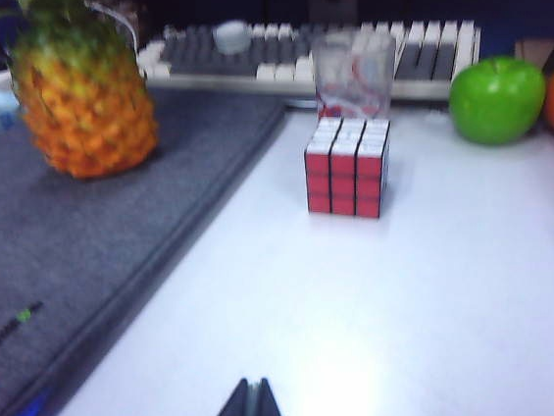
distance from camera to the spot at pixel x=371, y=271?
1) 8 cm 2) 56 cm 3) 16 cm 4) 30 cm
4
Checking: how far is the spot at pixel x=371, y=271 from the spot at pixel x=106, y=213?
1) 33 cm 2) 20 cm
2
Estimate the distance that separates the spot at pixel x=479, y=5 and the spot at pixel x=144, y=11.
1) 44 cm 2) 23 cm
1
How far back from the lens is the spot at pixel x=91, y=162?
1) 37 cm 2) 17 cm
1
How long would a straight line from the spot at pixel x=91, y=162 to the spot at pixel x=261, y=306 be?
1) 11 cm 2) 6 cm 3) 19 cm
3
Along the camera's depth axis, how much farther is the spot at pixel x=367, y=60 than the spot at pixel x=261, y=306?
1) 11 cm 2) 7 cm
1
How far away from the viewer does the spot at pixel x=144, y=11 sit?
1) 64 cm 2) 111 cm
1
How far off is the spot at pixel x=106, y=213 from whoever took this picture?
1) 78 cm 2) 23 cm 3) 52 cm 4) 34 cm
4
